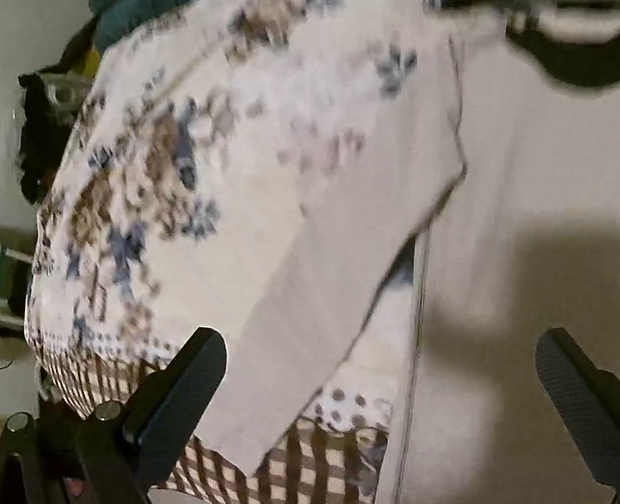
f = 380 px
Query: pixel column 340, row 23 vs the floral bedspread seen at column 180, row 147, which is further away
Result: floral bedspread seen at column 180, row 147
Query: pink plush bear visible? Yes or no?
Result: No.
